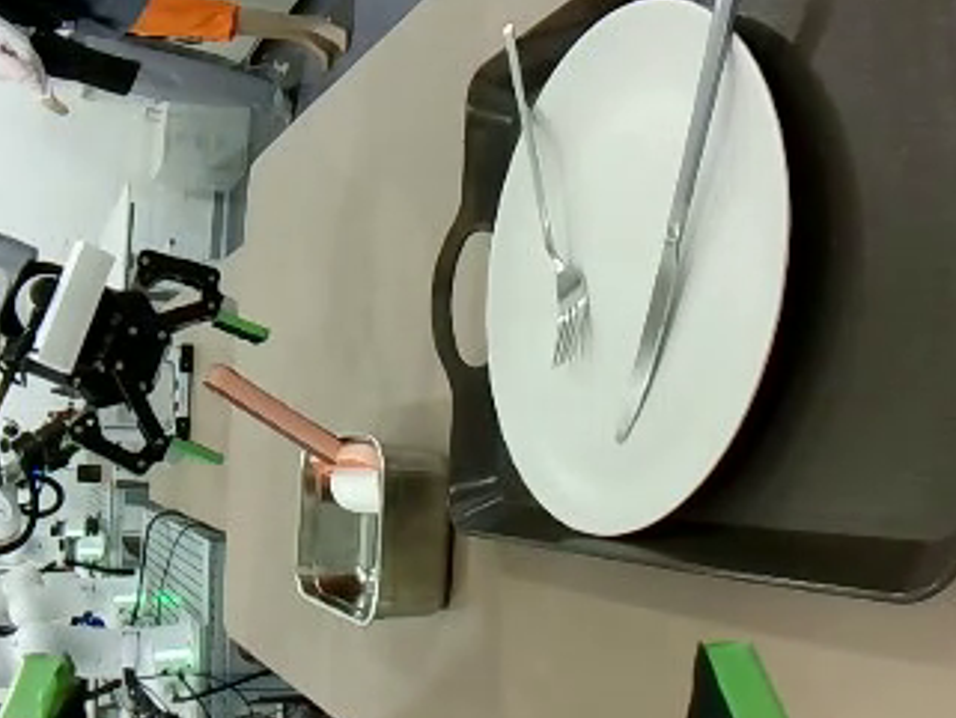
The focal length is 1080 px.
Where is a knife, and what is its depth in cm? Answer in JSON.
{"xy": [662, 302], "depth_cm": 48.0}
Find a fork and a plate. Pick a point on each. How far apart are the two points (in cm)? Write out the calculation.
Fork: at (570, 287), depth ≈ 56.0 cm
Plate: at (617, 102), depth ≈ 52.7 cm
Offset across the image ≈ 9.4 cm
Depth offset = 56.0 - 52.7 = 3.3 cm
Straight-line distance = sqrt(offset across the image^2 + depth offset^2) = sqrt(9.4^2 + 3.3^2) = 10.0 cm
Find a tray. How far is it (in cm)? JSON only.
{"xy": [847, 487], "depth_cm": 38.6}
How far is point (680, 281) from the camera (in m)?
0.471
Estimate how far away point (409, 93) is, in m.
0.859
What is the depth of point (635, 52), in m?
0.507
